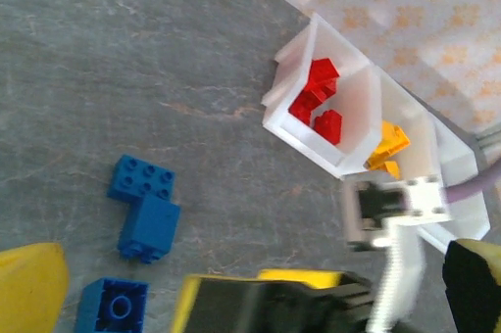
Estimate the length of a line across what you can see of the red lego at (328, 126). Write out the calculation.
Physical size ≈ 3.5 cm
Edges: (314, 126), (340, 127)
Size in pixels = √((340 - 314)² + (127 - 126)²) = 26 px
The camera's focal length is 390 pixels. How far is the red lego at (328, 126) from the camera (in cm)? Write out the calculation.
Distance from the camera = focal length · physical size / size in pixels = 390 · 3.5 / 26 = 52.5 cm
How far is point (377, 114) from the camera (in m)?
0.484
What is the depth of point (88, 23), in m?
0.380
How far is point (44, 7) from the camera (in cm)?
35.9
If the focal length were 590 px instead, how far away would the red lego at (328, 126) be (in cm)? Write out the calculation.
Distance from the camera = focal length · physical size / size in pixels = 590 · 3.5 / 26 = 79.4 cm
